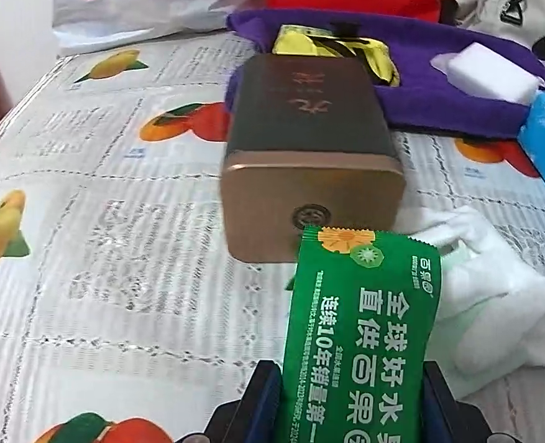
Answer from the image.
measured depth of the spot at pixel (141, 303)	17.7 cm.
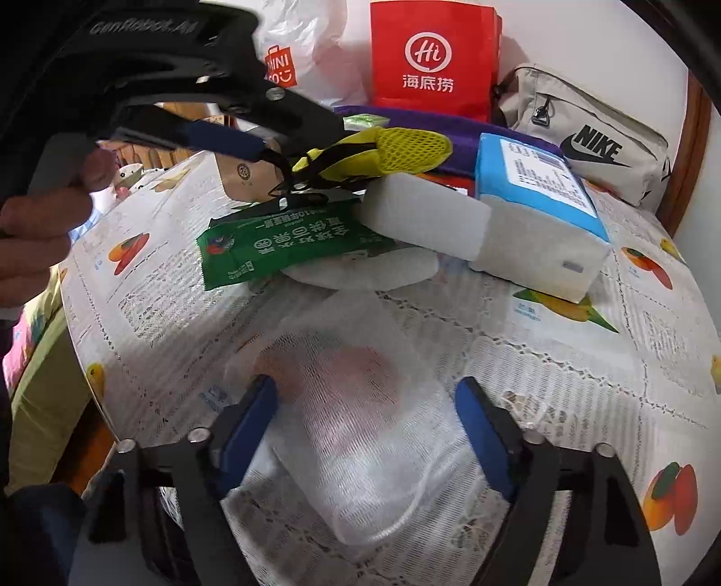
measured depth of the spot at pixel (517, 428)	7.2 cm.
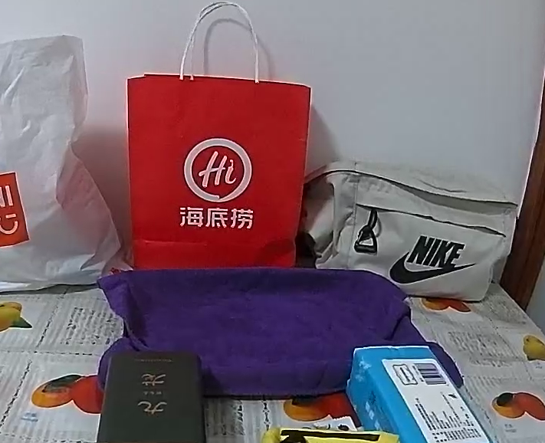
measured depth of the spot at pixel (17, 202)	48.9 cm.
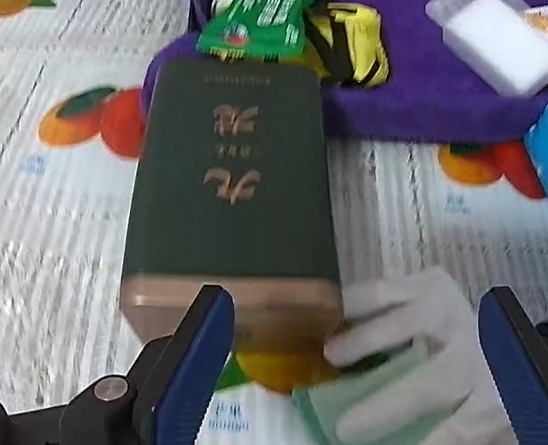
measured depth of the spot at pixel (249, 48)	23.0 cm.
